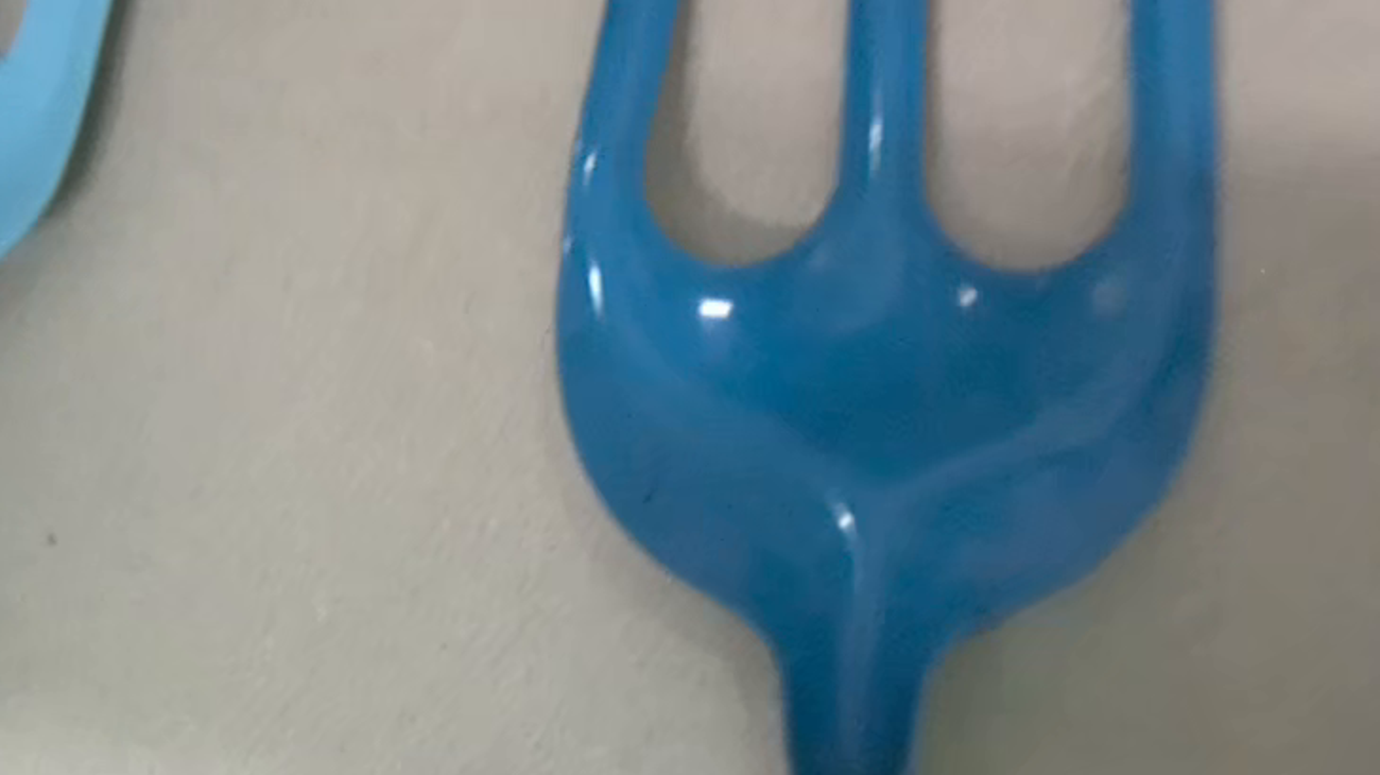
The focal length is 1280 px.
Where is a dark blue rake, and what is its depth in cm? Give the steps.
Location: (885, 369)
Edge pixels: (595, 492), (1147, 516)
Span in the image = sqrt((1147 - 595)^2 + (516 - 492)^2) = 553 px
Physical span: about 6.0 cm
Depth = focal length * physical span / span in the image = 1280 * 6.0 / 553 = 13.9 cm
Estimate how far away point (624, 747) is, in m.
0.149
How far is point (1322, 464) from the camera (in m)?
0.133
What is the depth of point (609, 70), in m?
0.155
